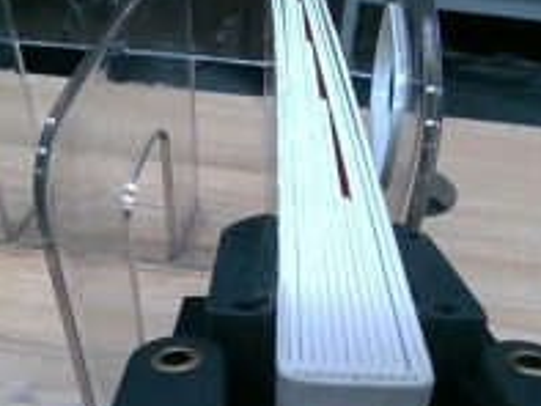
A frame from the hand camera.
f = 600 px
**Say the depth of the white book at 344,261.
1: 17.4 centimeters
2: 8.0 centimeters**
2

**What depth does the camera see the point at 221,113 at?
1: 25.4 centimeters
2: 16.7 centimeters
3: 38.5 centimeters**
3

**Quick sanity check: the point at 352,336 more than 10 centimeters out from the camera?
1: Yes
2: No**
2

**Which is closer: the point at 53,42, the point at 531,80?
1: the point at 53,42
2: the point at 531,80**
1

**What distance is the point at 199,37 from the camera at?
1: 54.0 centimeters
2: 24.7 centimeters
3: 117.9 centimeters**
2

